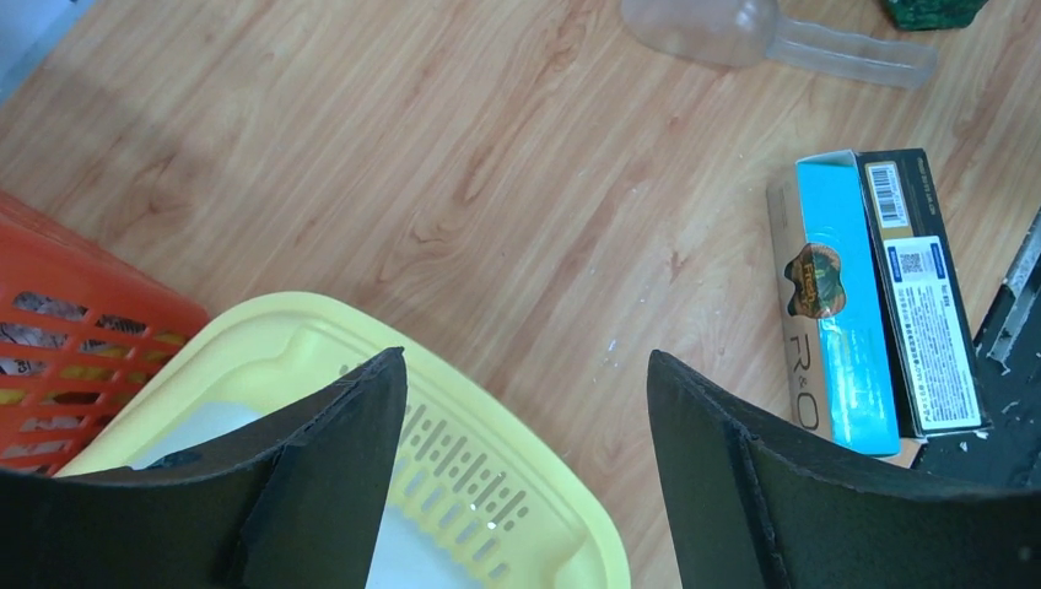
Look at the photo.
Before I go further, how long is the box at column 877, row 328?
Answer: 19.0 cm
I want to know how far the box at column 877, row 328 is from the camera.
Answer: 32.3 cm
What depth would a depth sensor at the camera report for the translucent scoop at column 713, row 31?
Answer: 40.0 cm
